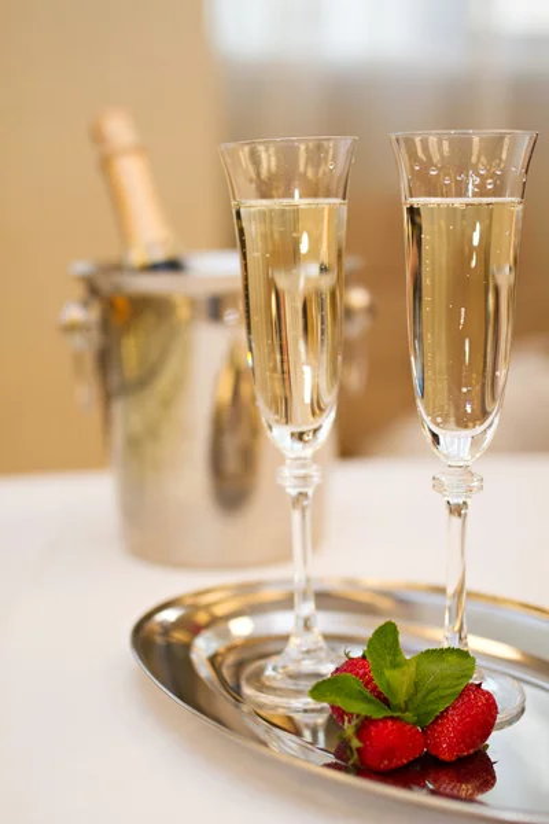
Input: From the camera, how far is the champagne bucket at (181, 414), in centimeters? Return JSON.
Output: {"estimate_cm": 96.6}
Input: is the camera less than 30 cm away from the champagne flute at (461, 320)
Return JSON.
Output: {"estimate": false}
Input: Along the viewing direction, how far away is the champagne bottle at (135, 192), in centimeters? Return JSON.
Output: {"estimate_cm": 105.6}
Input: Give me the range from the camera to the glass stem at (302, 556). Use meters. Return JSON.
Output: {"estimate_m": 0.783}
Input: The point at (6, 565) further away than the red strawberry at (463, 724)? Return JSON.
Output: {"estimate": true}
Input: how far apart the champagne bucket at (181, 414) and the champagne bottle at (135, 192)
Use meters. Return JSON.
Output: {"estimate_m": 0.166}
